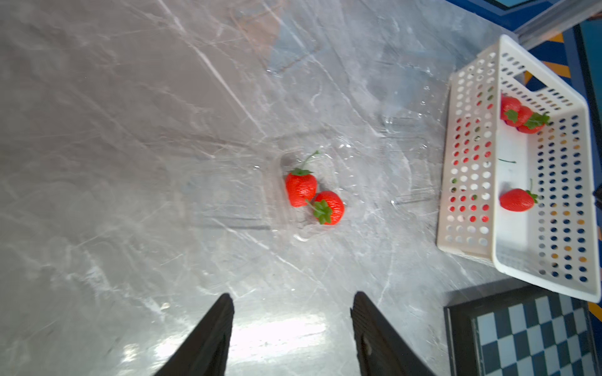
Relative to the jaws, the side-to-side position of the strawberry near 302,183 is 7 mm to the right.
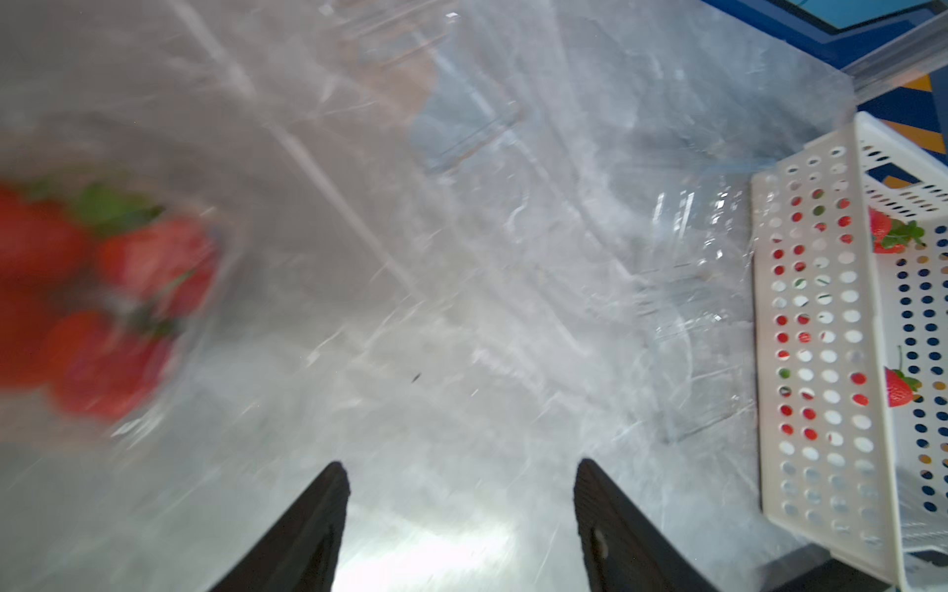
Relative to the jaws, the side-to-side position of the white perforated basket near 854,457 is 284 mm to the right.
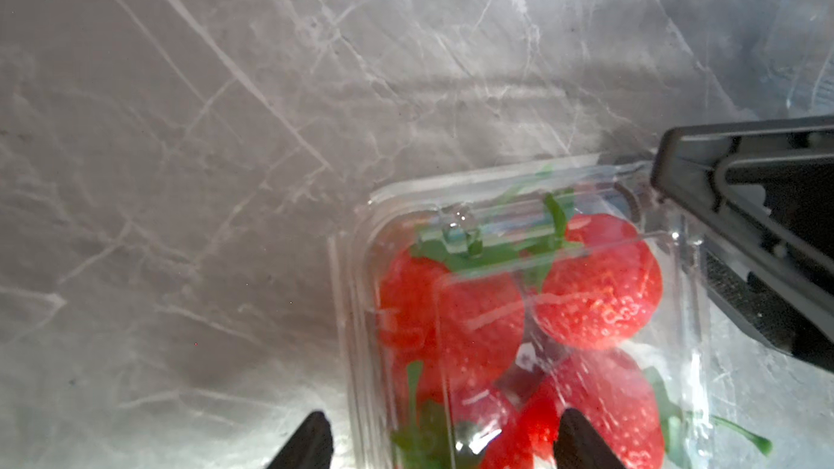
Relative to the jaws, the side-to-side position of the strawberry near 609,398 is 41 mm to the right.
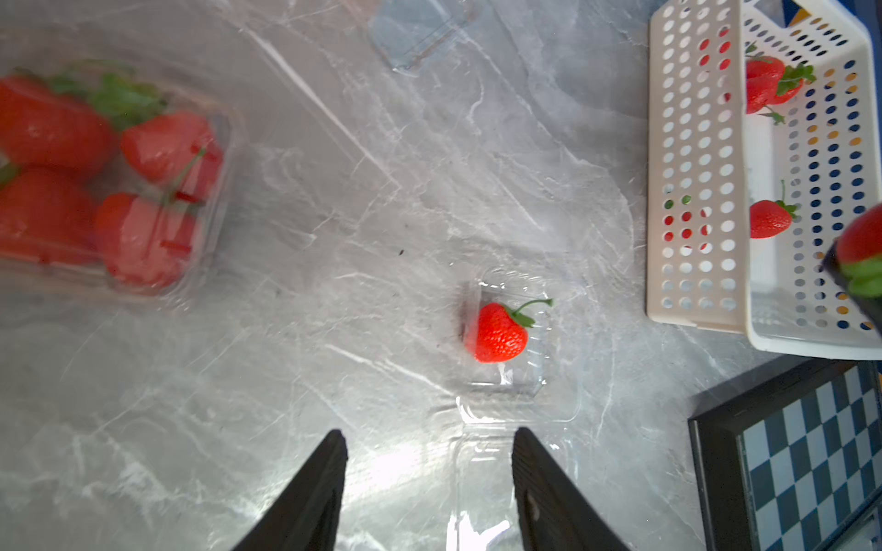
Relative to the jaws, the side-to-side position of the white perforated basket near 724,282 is 228 mm to the right.
